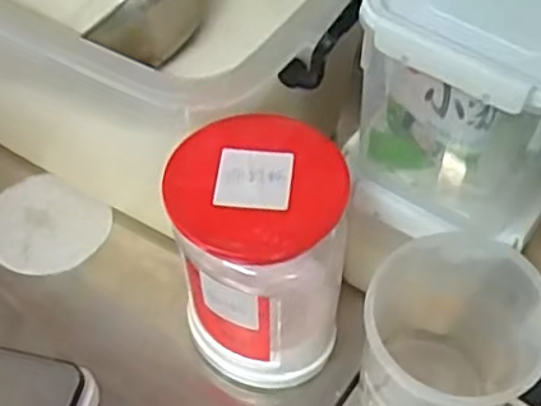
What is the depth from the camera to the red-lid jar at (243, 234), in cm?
46.7
